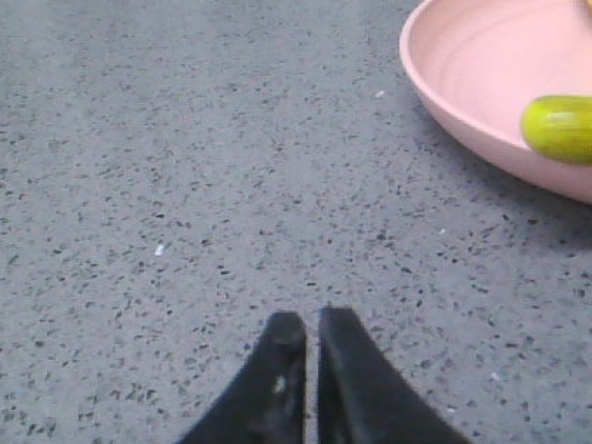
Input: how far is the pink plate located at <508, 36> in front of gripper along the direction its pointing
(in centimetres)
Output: 21.4
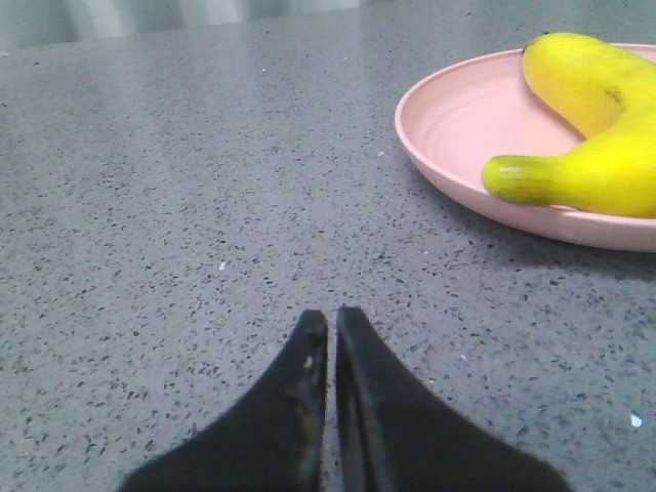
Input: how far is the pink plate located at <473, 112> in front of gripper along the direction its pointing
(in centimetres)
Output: 21.4
